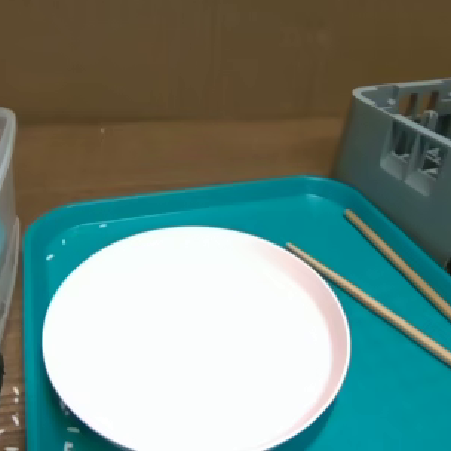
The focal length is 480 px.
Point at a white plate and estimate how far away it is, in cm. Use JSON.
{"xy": [195, 333], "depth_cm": 31.3}
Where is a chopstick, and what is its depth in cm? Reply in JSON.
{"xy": [353, 290], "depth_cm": 35.9}
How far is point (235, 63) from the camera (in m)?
0.607
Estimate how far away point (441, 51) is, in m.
0.674
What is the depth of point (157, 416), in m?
0.260
